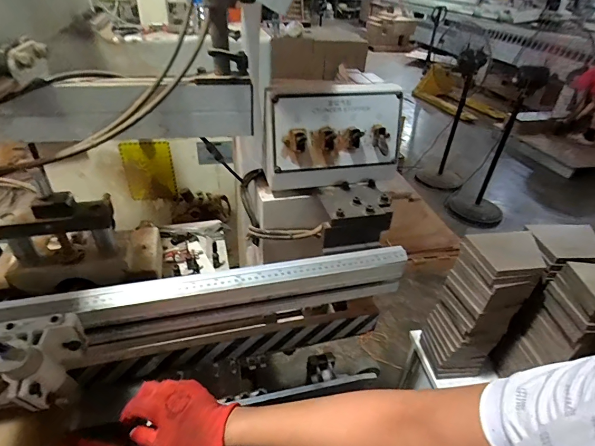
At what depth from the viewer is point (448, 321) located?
71.2 cm

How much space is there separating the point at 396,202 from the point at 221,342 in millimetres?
1995

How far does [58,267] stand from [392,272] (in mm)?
659

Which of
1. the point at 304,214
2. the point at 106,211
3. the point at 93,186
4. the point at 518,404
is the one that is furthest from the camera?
the point at 93,186

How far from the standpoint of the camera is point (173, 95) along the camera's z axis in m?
0.532

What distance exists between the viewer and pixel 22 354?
40.9cm

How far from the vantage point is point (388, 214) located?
57.9cm

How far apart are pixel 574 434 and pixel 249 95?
51.6 centimetres

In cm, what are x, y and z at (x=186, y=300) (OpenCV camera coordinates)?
(-15.8, 11.0, 51.8)

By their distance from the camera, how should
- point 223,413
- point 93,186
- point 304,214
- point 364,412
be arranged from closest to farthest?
point 364,412 < point 223,413 < point 304,214 < point 93,186

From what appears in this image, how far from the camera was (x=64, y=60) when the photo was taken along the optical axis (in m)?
0.857

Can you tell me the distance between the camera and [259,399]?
0.607 m

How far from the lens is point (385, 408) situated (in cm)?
40.9

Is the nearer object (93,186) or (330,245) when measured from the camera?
(330,245)

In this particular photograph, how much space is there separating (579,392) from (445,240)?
2.269 meters

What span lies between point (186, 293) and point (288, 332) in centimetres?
20.6

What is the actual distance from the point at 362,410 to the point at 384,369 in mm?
1456

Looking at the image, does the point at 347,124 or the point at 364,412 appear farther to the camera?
the point at 347,124

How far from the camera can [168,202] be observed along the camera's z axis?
1739 mm

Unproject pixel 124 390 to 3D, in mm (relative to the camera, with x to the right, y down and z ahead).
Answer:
(-280, 271, 587)

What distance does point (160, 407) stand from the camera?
47.7 cm

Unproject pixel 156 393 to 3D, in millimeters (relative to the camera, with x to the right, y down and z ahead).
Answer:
(-194, 233, 498)

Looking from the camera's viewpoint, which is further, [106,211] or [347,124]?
[106,211]
